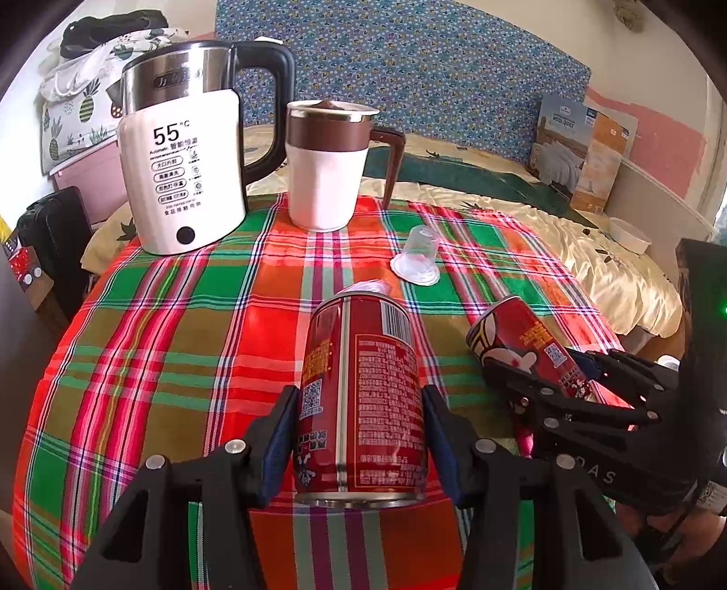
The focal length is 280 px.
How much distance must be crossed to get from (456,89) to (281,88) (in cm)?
124.7

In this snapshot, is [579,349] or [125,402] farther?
[579,349]

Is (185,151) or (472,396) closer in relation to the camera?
(472,396)

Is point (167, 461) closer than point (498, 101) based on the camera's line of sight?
Yes

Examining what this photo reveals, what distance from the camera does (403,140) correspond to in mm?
249

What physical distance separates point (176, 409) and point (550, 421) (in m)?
0.196

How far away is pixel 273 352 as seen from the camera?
0.579ft

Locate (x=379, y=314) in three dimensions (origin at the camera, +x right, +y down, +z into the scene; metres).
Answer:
(0.007, 0.008, 0.117)

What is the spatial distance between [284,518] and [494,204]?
82.0 centimetres

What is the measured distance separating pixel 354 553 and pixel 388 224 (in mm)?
313

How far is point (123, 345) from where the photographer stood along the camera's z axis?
0.509 feet

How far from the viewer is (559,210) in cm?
89.8

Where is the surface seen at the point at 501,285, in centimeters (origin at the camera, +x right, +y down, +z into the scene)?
(14.2, -1.2, 26.7)

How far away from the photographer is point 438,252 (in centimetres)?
29.3

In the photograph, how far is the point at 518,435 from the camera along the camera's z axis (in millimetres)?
147

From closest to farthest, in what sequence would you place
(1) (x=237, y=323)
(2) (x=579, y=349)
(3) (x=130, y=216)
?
(1) (x=237, y=323) → (2) (x=579, y=349) → (3) (x=130, y=216)

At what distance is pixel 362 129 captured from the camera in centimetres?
23.6

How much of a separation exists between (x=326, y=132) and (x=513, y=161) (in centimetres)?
147.2

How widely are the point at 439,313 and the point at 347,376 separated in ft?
0.480

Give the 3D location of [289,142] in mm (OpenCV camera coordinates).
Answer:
(-71, -149, 240)

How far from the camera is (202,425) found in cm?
13.0

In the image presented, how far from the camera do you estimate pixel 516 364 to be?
0.143 metres

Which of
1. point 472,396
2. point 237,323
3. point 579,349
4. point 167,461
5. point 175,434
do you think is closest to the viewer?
point 167,461
